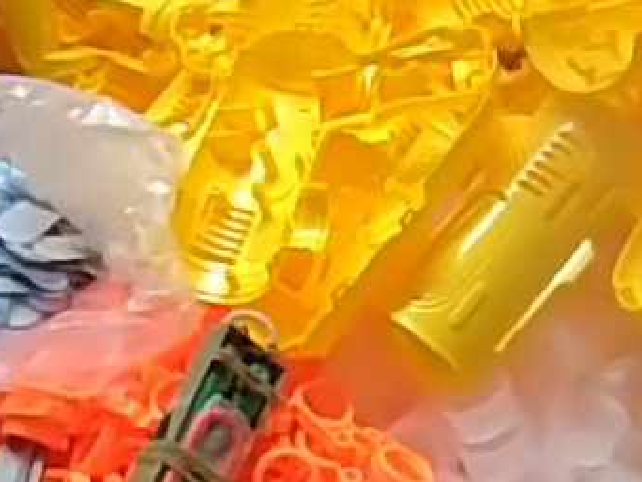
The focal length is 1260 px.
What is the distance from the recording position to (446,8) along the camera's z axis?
1.888ft

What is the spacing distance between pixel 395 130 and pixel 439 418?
123 mm

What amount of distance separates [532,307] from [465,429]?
5.3 cm

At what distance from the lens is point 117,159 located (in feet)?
1.668

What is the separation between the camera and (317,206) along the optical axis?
1.624ft

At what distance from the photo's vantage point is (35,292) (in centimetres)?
52.2

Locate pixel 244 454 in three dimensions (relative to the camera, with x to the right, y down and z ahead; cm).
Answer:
(-2.7, 7.6, 45.5)

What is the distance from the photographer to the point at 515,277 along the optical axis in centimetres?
47.7

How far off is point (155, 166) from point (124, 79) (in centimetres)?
16.7

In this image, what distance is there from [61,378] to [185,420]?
0.061m

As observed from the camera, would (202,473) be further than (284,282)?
No

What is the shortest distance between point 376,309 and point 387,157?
2.73 inches

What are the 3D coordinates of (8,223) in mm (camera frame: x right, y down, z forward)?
(-130, -7, 536)

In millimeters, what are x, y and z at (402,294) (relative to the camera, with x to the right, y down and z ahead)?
(32, 21, 493)

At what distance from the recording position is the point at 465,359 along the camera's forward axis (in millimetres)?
476

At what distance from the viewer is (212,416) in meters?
0.450

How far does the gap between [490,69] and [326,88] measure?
2.92 inches

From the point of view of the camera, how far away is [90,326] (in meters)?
0.484

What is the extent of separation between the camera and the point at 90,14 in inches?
26.27
